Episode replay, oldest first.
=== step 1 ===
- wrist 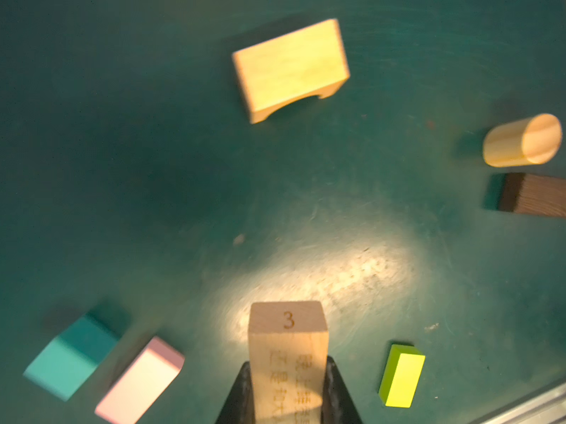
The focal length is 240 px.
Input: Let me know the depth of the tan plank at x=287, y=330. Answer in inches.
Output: 2.8 inches.
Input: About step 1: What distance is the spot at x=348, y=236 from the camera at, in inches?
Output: 7.3 inches.
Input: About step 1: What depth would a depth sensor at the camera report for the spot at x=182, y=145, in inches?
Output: 6.4 inches.
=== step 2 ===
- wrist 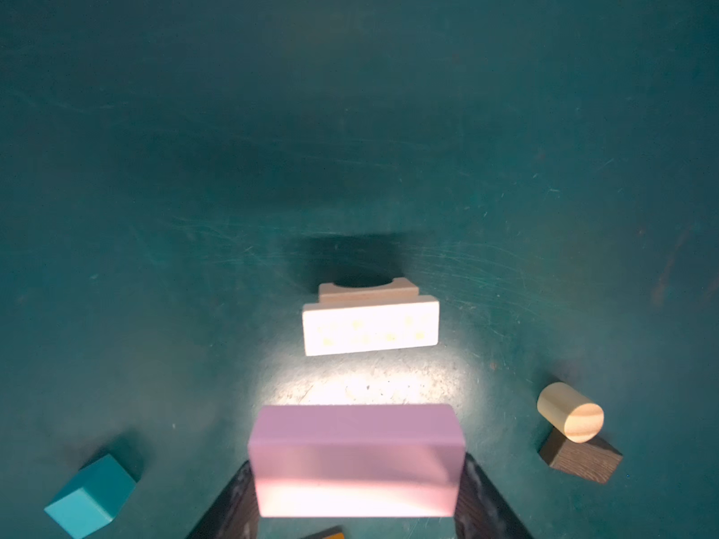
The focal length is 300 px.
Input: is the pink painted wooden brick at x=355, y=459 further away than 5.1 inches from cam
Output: Nope.
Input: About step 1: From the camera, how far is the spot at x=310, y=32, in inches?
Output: 5.5 inches.
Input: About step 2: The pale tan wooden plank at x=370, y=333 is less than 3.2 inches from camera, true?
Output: Nope.
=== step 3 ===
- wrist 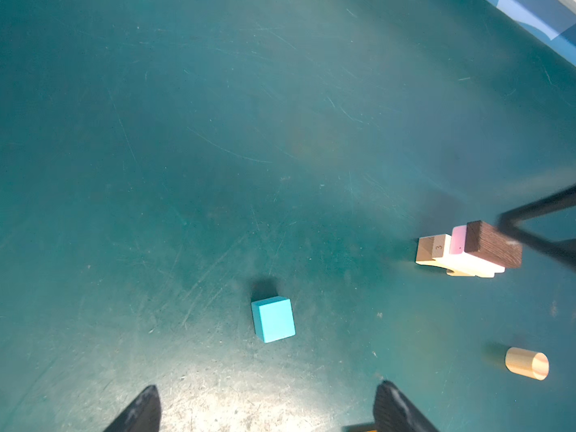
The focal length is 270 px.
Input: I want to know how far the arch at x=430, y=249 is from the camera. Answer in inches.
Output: 12.4 inches.
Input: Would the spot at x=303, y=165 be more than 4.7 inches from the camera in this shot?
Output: Yep.
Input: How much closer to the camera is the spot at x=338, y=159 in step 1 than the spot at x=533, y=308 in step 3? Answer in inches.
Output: 8.7 inches.
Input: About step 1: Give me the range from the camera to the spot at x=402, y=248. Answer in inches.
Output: 7.7 inches.
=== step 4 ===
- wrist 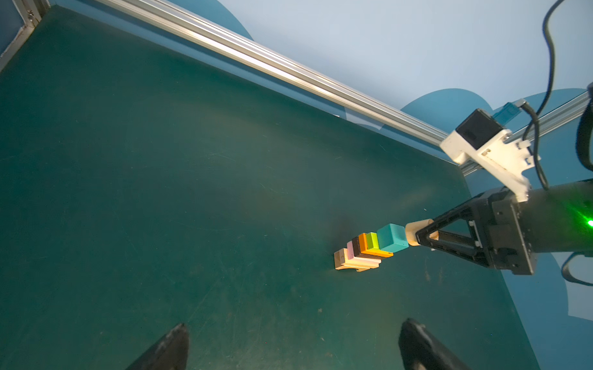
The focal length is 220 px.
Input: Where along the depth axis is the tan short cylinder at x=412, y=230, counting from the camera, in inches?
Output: 11.1 inches.
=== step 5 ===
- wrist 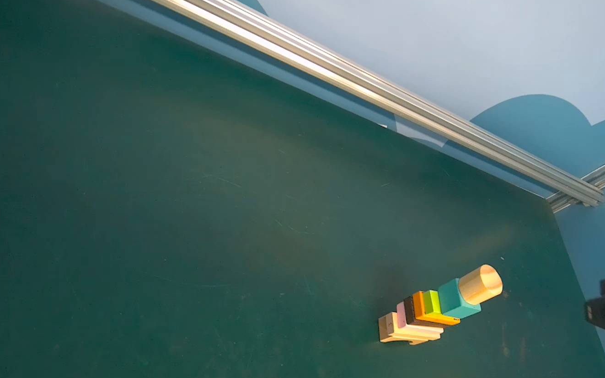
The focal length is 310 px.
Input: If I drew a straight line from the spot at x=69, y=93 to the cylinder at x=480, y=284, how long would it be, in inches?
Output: 18.7 inches.
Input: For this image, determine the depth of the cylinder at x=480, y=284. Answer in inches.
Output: 10.6 inches.
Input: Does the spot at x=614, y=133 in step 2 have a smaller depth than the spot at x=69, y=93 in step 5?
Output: Yep.
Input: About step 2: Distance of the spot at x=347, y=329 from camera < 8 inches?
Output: Yep.
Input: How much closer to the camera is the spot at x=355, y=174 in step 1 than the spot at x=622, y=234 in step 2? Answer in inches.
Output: 1.6 inches.
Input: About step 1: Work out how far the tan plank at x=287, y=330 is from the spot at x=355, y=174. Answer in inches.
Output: 5.4 inches.
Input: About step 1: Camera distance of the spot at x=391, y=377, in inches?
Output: 7.8 inches.
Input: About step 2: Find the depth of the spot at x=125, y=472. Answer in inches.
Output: 8.0 inches.
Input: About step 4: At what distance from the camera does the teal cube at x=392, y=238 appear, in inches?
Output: 12.1 inches.
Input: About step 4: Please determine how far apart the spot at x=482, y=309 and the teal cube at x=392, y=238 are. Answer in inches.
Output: 17.7 inches.
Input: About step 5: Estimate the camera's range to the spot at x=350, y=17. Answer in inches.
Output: 18.9 inches.
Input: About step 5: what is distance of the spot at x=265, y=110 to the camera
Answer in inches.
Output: 19.7 inches.
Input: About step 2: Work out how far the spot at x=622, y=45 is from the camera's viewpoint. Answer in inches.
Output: 7.8 inches.
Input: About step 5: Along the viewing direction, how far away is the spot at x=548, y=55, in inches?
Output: 19.8 inches.
